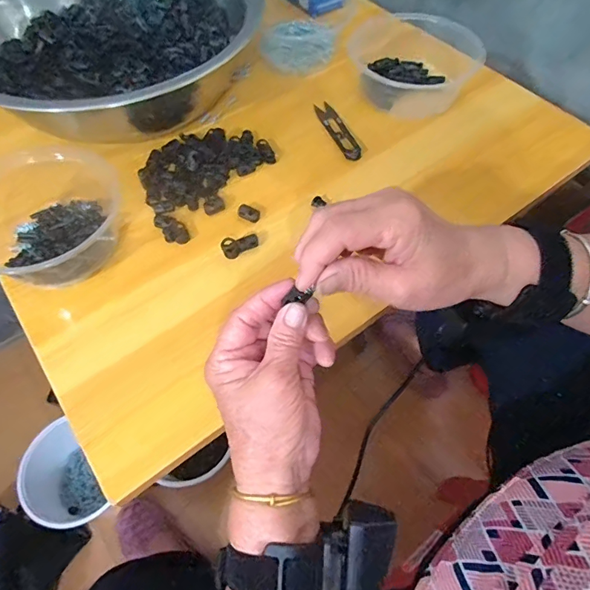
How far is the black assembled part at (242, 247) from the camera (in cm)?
39.3
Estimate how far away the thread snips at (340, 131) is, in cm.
48.5
